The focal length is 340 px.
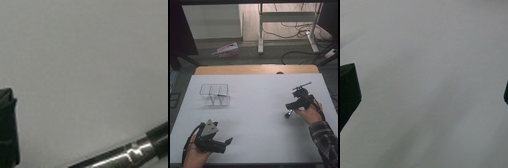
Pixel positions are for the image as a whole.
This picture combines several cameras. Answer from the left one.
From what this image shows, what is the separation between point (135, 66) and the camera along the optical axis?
0.480 ft

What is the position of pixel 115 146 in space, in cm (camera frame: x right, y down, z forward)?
(1.3, 2.5, 13.8)

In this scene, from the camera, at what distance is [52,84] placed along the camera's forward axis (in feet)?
0.493

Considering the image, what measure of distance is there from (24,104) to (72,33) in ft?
0.123

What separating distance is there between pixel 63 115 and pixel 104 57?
0.030 m

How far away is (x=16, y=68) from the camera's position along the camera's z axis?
6.09 inches

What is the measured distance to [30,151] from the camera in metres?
0.145

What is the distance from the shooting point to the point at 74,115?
14.6 cm

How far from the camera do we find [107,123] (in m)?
0.142

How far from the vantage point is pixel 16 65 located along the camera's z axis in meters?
0.155

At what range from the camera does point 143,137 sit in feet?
0.433

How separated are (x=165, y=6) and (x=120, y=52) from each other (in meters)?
0.030

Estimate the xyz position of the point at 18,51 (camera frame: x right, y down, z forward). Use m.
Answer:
(-0.028, -0.014, 0.156)

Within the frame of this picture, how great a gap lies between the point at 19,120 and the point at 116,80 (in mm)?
44

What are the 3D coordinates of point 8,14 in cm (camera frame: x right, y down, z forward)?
(-3.3, -3.1, 16.2)

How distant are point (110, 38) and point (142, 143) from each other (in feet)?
0.161

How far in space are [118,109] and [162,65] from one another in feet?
0.088

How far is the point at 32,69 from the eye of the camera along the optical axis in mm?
153
